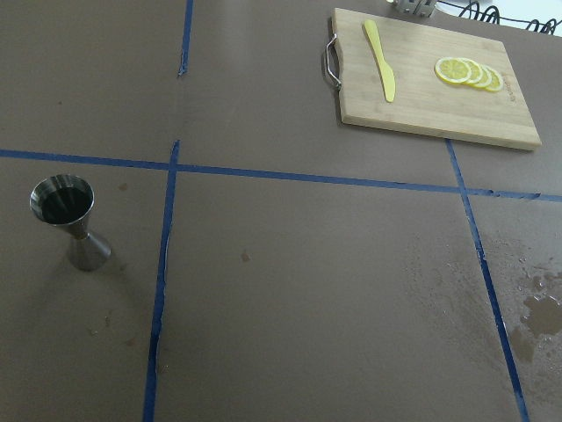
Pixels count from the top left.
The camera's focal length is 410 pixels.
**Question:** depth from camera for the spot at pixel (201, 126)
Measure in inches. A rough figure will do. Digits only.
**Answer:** 21

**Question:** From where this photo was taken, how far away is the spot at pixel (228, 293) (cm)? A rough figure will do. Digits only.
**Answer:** 44

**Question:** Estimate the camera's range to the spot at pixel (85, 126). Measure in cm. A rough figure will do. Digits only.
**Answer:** 50

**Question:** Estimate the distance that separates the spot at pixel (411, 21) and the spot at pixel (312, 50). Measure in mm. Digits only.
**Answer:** 218

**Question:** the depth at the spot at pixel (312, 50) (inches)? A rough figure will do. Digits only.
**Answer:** 26

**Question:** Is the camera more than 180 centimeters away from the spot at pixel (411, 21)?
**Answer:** no

